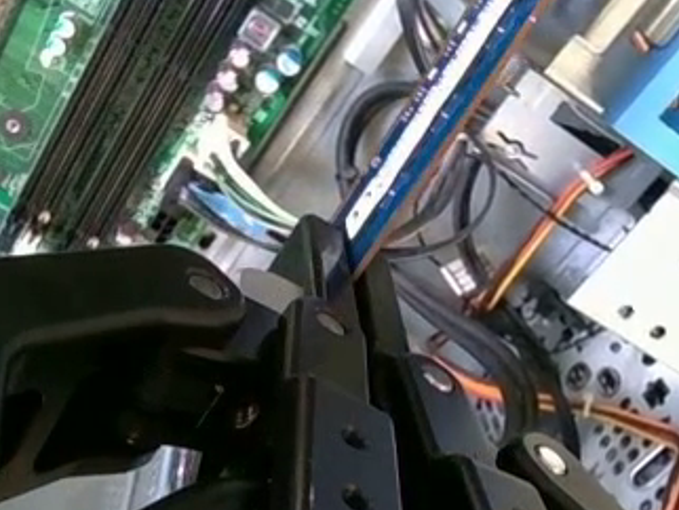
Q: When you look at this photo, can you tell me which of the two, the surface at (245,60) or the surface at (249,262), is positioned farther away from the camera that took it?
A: surface at (249,262)
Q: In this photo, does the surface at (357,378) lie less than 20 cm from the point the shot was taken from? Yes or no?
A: Yes
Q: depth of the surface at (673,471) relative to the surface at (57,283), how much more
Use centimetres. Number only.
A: 15.3
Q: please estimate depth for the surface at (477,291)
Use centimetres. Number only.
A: 30.8
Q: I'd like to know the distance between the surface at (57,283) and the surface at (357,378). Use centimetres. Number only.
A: 4.1
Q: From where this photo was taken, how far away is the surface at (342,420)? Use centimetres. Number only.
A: 9.2
